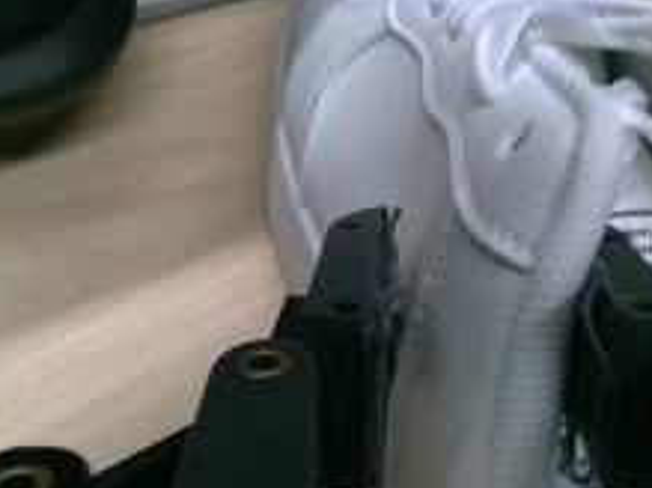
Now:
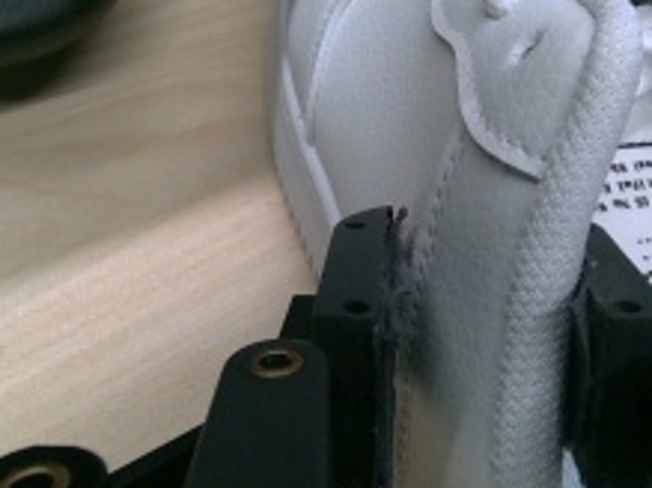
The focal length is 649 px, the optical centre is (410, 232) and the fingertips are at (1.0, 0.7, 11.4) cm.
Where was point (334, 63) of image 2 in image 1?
[328, 130]
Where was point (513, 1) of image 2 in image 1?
[502, 90]
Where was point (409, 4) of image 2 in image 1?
[401, 77]
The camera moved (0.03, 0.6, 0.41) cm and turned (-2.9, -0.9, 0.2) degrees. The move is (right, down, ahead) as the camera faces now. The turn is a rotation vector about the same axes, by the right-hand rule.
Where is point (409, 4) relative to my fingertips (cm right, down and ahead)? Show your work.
Same point in image 1: (401, 77)
Lens distortion: small
Without the rotation = (401, 77) rotated by (2.9, 0.9, -0.2) degrees = (411, 42)
Parallax in y = 42 - 4 = 38 px
Pixels from centre = 42 - 232 = -190 px
Depth = (focal length × move down - pixels from centre × move ahead) / parallax = (649 × 0.6 - (-190) × 0.41) / 38 = (389.4 - (-77.9)) / 38 = 467.3 / 38 = 12.3 cm
Right of the camera = (x - centre x) × depth / focal length = (409 - 410) × 12.3 / 649 = 0.0 cm
Down from the camera = (y - centre y) × depth / focal length = (4 - 232) × 12.3 / 649 = -4.3 cm
Offset = (right, down, depth) - fingertips = (0.0, -4.3, 12.3) - (1.0, 0.7, 11.4) = (-1.0, -5.0, 0.9) cm
Between the fingers? no
